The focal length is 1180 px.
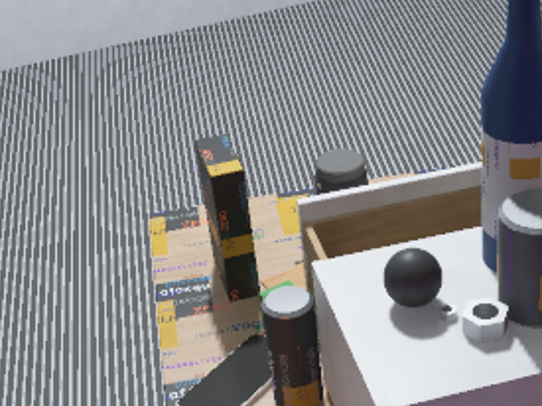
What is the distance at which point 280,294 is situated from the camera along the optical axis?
1.20m

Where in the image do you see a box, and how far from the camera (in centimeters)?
[227, 217], 136.4 centimeters

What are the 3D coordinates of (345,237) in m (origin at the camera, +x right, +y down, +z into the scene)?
(0.086, 0.039, 1.349)

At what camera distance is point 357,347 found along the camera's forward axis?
1.07 m

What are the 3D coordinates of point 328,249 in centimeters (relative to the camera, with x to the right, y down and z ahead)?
(6.5, 5.3, 135.2)

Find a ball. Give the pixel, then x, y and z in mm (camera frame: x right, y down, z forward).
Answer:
(412,276), at (131, 68, 1082)

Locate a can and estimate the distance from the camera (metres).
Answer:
(292, 347), 1.193 metres

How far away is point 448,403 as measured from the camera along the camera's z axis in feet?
3.32

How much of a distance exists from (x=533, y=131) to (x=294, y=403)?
0.39 m

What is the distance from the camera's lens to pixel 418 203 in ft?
4.42

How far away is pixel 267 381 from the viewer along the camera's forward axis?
1282 mm

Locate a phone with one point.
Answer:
[229,385]

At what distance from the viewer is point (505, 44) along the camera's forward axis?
3.429ft

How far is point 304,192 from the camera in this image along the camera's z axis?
5.325 feet

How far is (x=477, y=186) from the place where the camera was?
136.2cm
